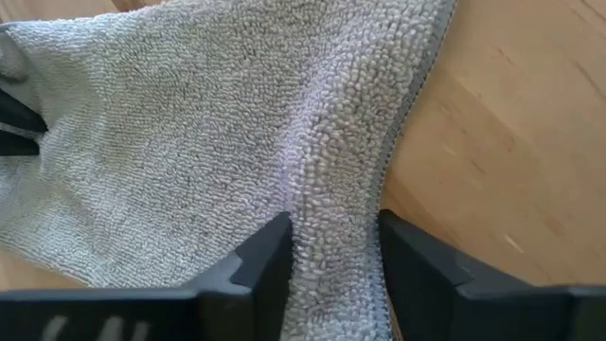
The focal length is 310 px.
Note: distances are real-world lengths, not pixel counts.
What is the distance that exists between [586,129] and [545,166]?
0.013 meters

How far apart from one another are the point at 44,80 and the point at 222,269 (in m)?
0.156

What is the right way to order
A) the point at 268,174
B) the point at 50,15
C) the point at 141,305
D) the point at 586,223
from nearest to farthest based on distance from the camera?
the point at 141,305, the point at 586,223, the point at 268,174, the point at 50,15

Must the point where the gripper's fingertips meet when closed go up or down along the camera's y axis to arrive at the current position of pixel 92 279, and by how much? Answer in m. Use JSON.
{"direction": "down", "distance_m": 0.031}

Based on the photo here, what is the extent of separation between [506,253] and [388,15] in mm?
78

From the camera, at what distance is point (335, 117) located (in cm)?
9.5

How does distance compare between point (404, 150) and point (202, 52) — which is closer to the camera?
point (404, 150)

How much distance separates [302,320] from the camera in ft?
0.322

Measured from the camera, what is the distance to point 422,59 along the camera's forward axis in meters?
0.091

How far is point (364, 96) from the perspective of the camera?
0.094 metres

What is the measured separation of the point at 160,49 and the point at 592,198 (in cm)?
15.1

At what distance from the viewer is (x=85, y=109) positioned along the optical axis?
0.478 feet

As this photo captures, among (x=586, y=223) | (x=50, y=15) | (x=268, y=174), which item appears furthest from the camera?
(x=50, y=15)

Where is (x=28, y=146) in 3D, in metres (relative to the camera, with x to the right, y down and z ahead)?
(-0.142, -0.014, 0.157)

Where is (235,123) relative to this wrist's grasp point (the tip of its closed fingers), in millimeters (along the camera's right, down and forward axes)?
(-37, -37, 8)

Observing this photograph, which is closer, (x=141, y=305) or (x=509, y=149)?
(x=141, y=305)

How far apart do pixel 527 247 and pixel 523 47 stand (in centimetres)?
5.5

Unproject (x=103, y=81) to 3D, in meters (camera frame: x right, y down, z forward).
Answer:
(-0.090, -0.040, 0.137)

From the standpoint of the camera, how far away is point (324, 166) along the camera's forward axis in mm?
97

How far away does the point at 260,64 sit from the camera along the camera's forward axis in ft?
0.369

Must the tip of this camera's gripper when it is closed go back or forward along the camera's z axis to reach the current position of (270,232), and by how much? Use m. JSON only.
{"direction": "back", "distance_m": 0.022}

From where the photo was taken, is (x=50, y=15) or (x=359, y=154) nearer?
(x=359, y=154)

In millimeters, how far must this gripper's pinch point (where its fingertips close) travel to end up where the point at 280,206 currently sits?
21

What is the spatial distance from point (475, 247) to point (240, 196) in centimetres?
8.0

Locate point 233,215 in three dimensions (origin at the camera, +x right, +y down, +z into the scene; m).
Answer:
(-0.028, 0.016, 0.118)

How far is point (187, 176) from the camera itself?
0.125 metres

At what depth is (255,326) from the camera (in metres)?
0.061
